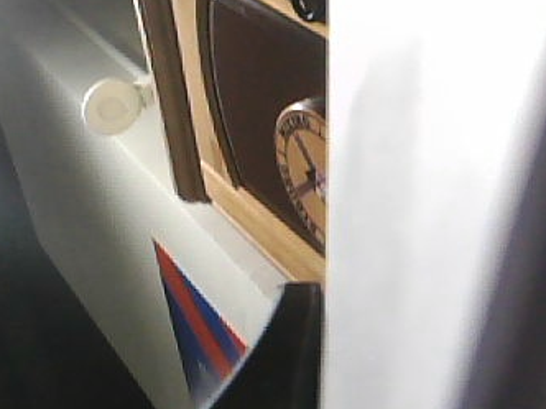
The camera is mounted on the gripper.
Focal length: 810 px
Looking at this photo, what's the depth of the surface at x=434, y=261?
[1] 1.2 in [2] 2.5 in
[2] 2.5 in
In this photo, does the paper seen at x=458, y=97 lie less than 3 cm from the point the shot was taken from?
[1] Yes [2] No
[2] No
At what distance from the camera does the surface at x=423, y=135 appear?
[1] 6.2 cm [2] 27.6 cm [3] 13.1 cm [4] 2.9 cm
[1] 6.2 cm
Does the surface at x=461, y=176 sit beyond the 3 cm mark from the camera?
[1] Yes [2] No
[1] Yes
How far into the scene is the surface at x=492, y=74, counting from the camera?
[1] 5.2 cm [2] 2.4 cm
[1] 5.2 cm
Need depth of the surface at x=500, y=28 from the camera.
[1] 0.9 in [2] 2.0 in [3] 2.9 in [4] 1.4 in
[2] 2.0 in
